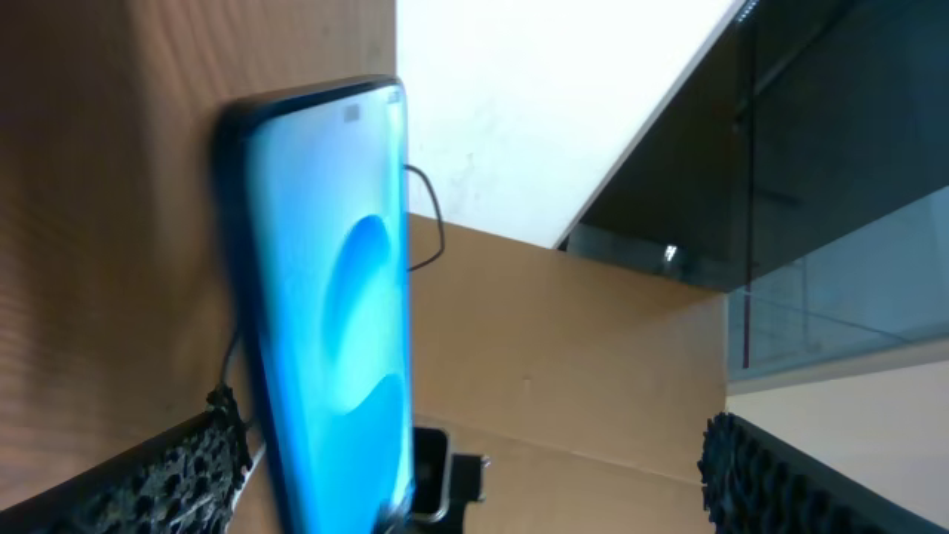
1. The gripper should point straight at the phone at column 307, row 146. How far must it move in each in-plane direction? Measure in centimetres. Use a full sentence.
The end effector points straight at the phone at column 307, row 146 after shifting 2.9 cm left and 5.4 cm up.
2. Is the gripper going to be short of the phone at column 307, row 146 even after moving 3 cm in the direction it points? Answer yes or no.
No
